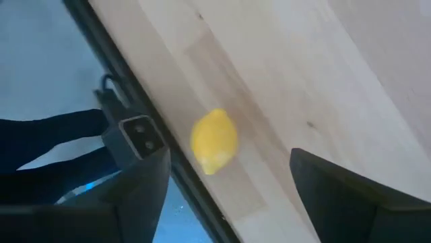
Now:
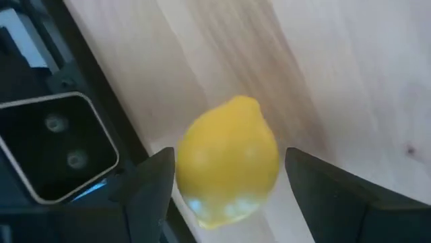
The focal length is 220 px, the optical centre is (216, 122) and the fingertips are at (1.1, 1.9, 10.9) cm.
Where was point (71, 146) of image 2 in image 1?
[146, 139]
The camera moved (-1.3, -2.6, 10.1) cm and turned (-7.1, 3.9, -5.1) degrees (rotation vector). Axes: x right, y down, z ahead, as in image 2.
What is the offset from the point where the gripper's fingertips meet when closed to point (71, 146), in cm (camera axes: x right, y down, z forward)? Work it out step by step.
Match in image 1: (146, 139)
Lens distortion: small
With the camera's turn undone = (146, 139) rotated by (7.1, -3.9, 5.1) degrees = (129, 105)
Parallax in x = 129 - 71 = 58 px
Pixels from centre = 129 - 216 = -87 px
Depth = (focal length · move right - pixels from centre · move ahead) / parallax = (220 · (-1.3) - (-87) · 10.1) / 58 = (-286 - (-878.7)) / 58 = 592.7 / 58 = 10.2 cm
Right of the camera = (x - centre x) · depth / focal length = (71 - 216) · 10.2 / 220 = -6.7 cm
Down from the camera = (y - centre y) · depth / focal length = (146 - 122) · 10.2 / 220 = 1.1 cm
Offset = (right, down, depth) - fingertips = (-6.7, 1.1, 10.2) - (1.1, 1.9, 10.9) = (-7.8, -0.8, -0.7) cm
Between the fingers? no
